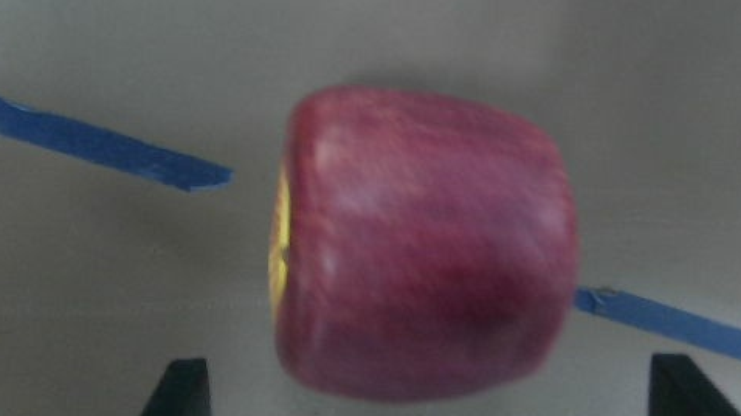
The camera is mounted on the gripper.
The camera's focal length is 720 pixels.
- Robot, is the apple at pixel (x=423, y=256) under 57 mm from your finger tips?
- yep
